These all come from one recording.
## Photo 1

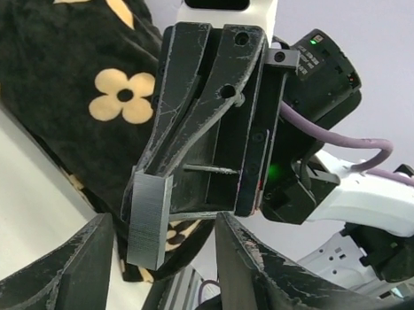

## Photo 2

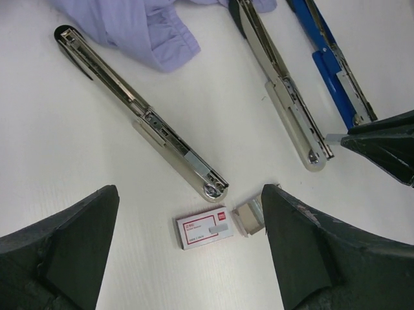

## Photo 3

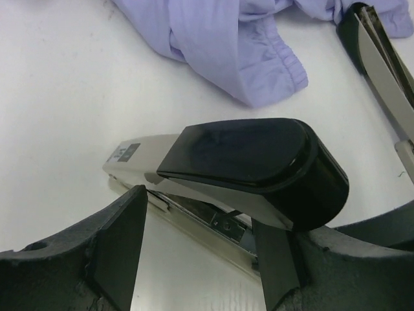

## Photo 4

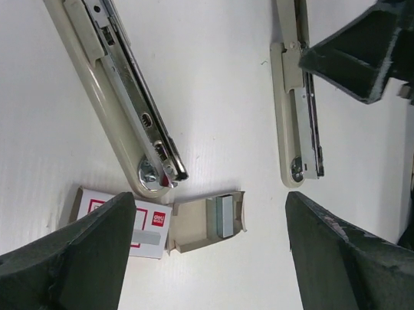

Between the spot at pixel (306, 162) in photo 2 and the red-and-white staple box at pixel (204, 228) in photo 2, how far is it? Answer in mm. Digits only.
184
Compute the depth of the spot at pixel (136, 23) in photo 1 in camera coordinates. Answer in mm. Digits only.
651
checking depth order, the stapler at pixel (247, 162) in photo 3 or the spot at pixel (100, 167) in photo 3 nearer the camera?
stapler at pixel (247, 162) in photo 3
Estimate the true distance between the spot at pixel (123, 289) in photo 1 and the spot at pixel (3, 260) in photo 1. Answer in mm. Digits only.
225
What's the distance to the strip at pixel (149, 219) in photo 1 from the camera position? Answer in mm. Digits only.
142
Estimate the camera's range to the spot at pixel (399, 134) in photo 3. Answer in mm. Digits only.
261
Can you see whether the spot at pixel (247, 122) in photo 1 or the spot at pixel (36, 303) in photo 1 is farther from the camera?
spot at pixel (247, 122) in photo 1
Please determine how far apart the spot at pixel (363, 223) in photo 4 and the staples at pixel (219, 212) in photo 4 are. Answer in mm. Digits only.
293
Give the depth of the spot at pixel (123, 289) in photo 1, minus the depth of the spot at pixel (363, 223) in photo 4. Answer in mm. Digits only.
144
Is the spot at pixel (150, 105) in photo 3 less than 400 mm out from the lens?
Yep
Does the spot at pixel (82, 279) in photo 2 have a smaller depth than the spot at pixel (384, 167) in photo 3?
Yep
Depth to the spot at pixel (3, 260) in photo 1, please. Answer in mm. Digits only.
453
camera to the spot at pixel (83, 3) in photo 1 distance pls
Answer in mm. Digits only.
593
